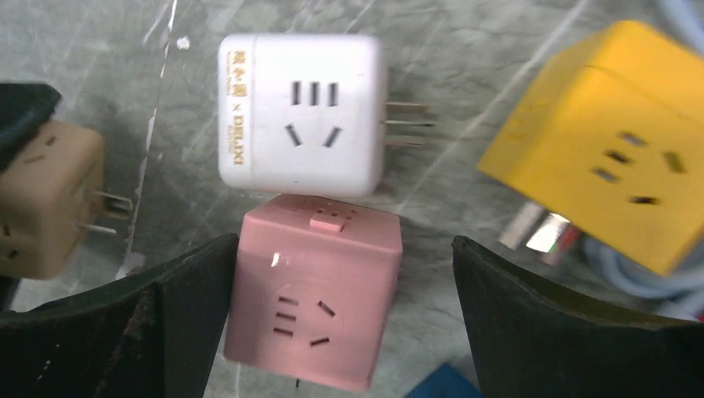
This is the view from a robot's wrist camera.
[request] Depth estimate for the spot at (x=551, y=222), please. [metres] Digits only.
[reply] 0.148
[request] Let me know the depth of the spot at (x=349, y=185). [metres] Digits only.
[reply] 0.126
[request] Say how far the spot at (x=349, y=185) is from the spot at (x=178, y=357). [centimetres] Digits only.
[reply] 7.3
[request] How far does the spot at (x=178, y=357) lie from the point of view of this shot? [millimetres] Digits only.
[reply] 99
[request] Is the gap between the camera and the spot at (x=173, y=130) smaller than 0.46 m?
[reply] yep
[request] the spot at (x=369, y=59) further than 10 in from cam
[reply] nope
